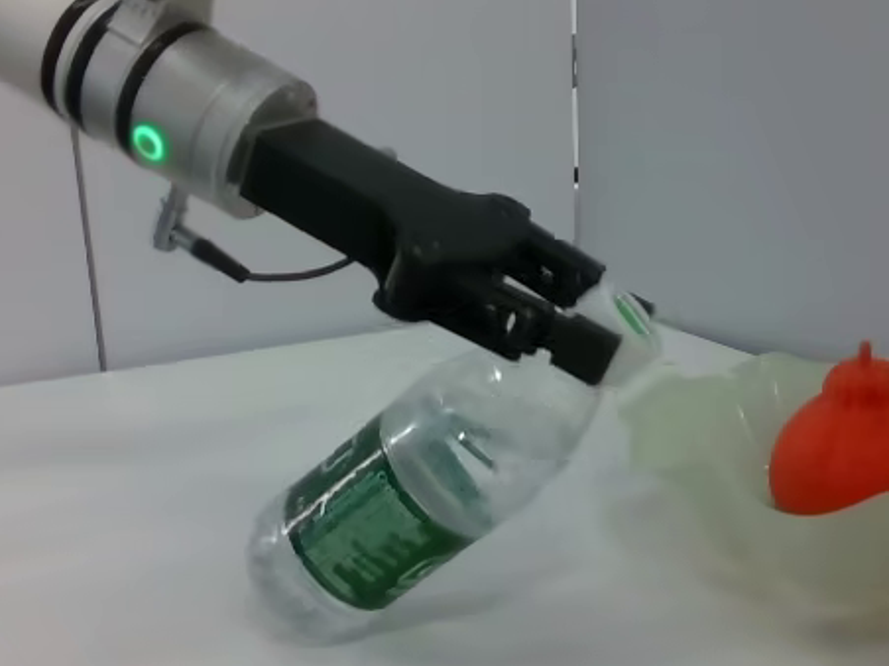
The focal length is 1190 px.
To reach the horizontal middle of the picture, the fruit plate at [703, 431] must slide left.
If the robot picked up the bottle, it would carry it to the fruit plate at [703, 431] by moving it to the right in the frame.
